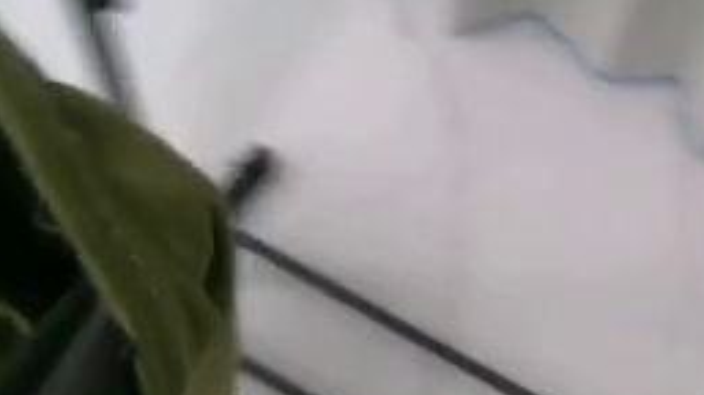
The range from the camera to the spot at (x=551, y=305) is 1.13 meters.
Between the spot at (x=636, y=157) and the spot at (x=554, y=28), the distance is 0.26 meters.
The depth of the spot at (x=636, y=157) is 1.26 meters.
From the camera's viewpoint, the closer of the spot at (x=554, y=28) and the spot at (x=362, y=261) is the spot at (x=362, y=261).
Looking through the camera, the spot at (x=702, y=196) is about 1.22 meters away.
The straight-line distance between the spot at (x=360, y=119) and the spot at (x=702, y=196) is 0.50 meters.
The distance from the camera to the spot at (x=614, y=292) comes out to 1.14 meters.
